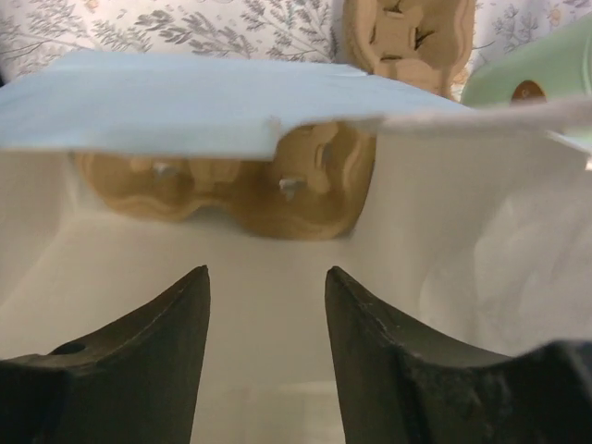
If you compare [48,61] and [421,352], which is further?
[48,61]

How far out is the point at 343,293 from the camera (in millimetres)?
116

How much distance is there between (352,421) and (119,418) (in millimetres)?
60

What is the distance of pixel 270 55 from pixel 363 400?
0.354m

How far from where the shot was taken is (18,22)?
32.5 cm

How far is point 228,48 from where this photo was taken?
1.210 feet

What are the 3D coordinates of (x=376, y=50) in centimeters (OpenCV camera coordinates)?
(7.2, -15.5, 36.7)

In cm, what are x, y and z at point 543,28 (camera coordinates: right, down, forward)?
(26.5, -20.8, 44.7)

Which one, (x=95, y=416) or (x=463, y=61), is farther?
(x=463, y=61)

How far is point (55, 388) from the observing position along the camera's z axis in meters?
0.045

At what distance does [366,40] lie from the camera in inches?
13.01

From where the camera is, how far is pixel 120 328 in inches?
3.40

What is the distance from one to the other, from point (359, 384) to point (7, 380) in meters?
0.072

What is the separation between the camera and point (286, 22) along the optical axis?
38.1cm

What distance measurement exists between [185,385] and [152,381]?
30mm

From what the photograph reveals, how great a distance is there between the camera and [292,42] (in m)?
0.383

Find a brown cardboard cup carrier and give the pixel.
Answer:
(242, 180)

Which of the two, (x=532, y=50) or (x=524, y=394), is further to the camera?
(x=532, y=50)
